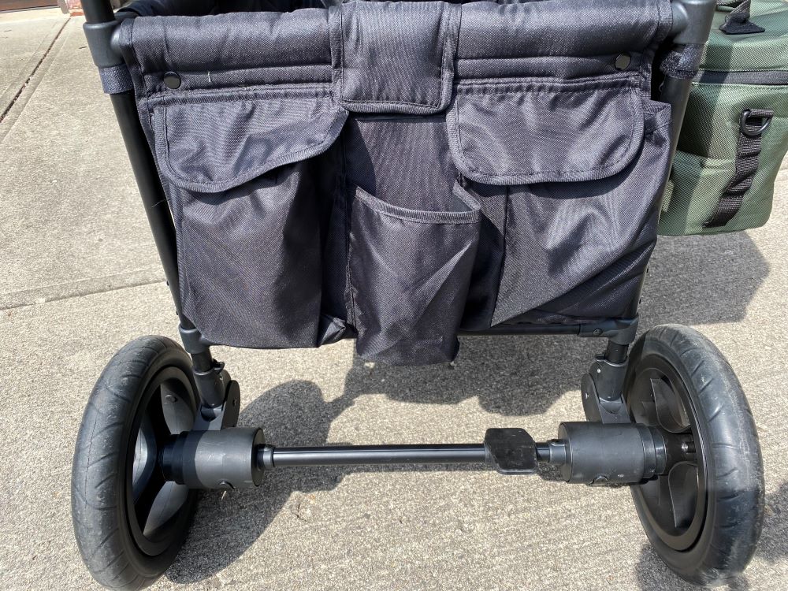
1. Please report the distance between the lens and the surface at x=719, y=39.
[1] 94.3 centimetres
[2] 201.2 centimetres
[3] 915.7 centimetres
[4] 429.2 centimetres
[1] 94.3 centimetres
2. Compare the surface at x=281, y=50 with the axle bar @ x=498, y=450: which one is closer to the camera?
[1] the surface at x=281, y=50
[2] the axle bar @ x=498, y=450
[1] the surface at x=281, y=50
3. Is it the black fabric storage bag @ x=247, y=210 or the metal axle rod that's farther from the camera?
[1] the metal axle rod
[2] the black fabric storage bag
[1] the metal axle rod
4. Tell me how far into the scene the surface at x=400, y=321 sits, measured from the camera.
[1] 44.8 centimetres
[2] 23.3 centimetres
[3] 12.1 centimetres
[4] 86.0 centimetres
[4] 86.0 centimetres
5. How far is the surface at x=408, y=209 from where the picture was taken?
[1] 83.2 centimetres
[2] 141.4 centimetres
[3] 240.1 centimetres
[1] 83.2 centimetres
